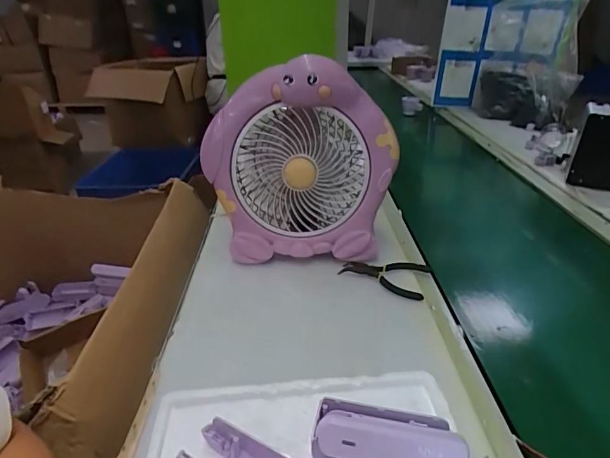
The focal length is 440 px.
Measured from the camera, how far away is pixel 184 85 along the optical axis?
2.378 metres

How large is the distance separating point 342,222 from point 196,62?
218.5cm

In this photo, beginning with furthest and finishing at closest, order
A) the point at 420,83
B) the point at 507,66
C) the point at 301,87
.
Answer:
the point at 420,83 → the point at 507,66 → the point at 301,87

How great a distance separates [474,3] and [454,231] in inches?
31.94

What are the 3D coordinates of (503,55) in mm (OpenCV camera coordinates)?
(711, -620, 1570)

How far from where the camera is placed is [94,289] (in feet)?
3.520

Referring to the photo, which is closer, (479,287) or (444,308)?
(444,308)

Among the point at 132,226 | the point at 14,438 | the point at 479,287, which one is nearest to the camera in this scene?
the point at 14,438

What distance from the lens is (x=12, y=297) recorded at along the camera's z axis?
1069 millimetres

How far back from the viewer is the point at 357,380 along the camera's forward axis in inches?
16.29

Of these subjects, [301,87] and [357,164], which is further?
[357,164]

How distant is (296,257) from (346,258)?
0.236 ft

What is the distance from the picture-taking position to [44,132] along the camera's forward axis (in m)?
2.123

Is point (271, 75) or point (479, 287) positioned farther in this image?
point (479, 287)

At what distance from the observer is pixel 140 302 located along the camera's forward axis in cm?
76.1

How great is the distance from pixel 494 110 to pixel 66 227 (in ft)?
4.251

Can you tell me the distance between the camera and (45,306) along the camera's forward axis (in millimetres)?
1038

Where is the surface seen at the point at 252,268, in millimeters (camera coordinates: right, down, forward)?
(-76, 57, 637)

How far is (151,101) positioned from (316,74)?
204.9 cm

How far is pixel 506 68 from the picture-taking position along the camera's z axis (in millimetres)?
1528

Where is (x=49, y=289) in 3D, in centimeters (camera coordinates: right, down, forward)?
(-62.4, 14.8, 107.4)

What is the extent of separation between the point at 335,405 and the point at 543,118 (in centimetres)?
125.6

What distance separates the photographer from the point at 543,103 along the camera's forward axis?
130.1 centimetres
